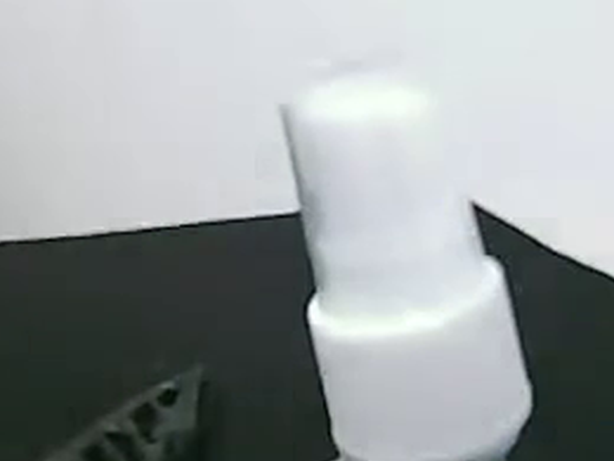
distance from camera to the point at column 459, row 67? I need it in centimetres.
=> About 60.2 centimetres.
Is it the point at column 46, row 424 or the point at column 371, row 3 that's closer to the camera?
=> That would be the point at column 46, row 424.
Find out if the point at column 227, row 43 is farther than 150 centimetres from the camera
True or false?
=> False
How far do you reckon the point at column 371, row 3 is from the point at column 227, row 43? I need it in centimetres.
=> Around 14.2 centimetres.
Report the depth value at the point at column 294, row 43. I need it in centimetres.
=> About 69.3 centimetres from the camera.
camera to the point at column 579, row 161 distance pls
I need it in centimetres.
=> That's 56.0 centimetres.
